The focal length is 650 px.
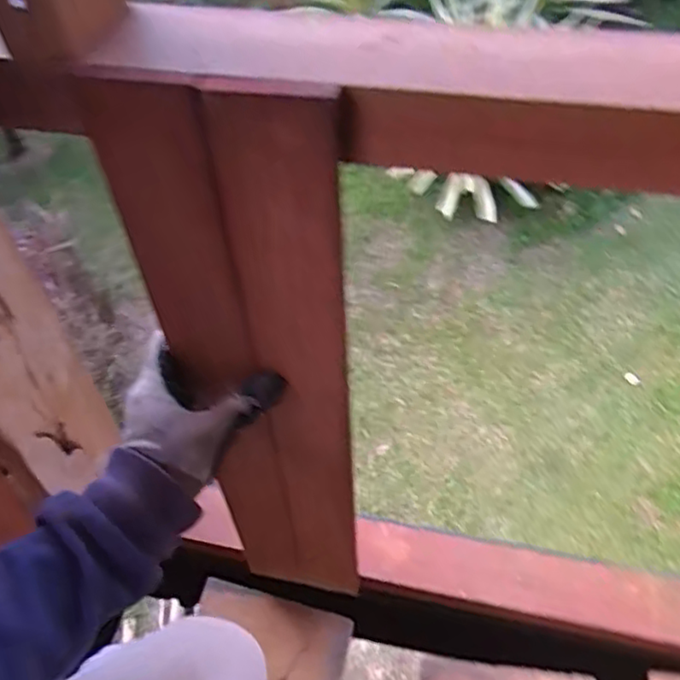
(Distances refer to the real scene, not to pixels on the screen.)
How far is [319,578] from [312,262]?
1.666ft

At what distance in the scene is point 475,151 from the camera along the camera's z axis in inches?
12.41

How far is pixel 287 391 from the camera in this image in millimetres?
472

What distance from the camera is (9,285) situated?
62.0 centimetres

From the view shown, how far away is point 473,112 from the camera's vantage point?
28.4 centimetres

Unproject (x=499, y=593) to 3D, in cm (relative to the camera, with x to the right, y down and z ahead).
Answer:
(18.1, 28.7, 74.7)

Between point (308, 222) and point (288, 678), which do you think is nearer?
point (308, 222)

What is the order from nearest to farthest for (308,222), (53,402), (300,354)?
(308,222) < (300,354) < (53,402)

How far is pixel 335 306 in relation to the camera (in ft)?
1.361

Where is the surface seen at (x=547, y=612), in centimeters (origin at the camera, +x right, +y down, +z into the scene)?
(23.0, 30.3, 73.4)

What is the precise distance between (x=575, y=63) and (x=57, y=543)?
403 millimetres

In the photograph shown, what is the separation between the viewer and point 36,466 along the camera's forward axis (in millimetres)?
682

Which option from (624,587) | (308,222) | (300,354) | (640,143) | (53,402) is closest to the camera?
(640,143)

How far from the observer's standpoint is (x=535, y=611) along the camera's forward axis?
73.5cm

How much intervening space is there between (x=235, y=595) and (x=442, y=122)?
0.644m

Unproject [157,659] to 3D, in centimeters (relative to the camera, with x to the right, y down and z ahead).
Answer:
(-14.3, 24.9, 51.2)

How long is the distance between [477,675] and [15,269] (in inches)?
25.37

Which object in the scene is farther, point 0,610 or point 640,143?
point 0,610

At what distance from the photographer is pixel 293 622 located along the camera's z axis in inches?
29.11

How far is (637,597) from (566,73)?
25.51 inches

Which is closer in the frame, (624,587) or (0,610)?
(0,610)

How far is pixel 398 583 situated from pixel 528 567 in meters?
0.160

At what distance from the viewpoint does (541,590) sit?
2.469 ft
